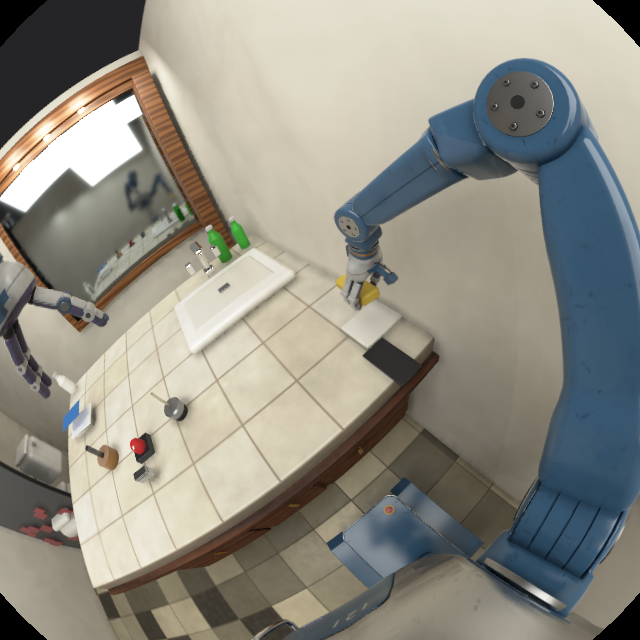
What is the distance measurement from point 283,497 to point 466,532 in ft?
2.998

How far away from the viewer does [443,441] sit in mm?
1210

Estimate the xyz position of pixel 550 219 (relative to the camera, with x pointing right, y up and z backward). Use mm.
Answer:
(147, 64, -105)

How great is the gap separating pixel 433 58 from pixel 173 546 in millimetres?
1272

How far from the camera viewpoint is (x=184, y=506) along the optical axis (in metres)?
0.547

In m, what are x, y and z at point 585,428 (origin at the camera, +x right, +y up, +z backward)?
(0.160, -0.065, -0.081)

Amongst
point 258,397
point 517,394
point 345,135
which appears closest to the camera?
point 345,135

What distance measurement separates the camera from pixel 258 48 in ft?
1.263

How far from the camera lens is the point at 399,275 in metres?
0.684

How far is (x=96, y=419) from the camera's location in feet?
2.838

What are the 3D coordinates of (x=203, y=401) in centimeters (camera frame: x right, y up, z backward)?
(-40.9, -28.6, -79.5)

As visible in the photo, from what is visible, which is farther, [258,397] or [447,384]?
[447,384]

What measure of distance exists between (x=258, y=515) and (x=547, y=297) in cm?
88.8

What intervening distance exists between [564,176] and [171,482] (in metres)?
1.029

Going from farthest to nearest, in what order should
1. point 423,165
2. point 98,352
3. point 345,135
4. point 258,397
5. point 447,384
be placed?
point 98,352
point 447,384
point 258,397
point 345,135
point 423,165

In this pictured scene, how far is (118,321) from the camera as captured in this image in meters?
1.846

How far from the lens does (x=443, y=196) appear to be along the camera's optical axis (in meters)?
0.403

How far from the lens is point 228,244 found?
6.458ft

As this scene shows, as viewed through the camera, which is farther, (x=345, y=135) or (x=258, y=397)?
(x=258, y=397)

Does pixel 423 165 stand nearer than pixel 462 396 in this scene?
Yes

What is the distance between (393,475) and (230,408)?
3.335ft

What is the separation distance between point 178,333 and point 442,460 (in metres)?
1.556

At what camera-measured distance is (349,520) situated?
1.083m
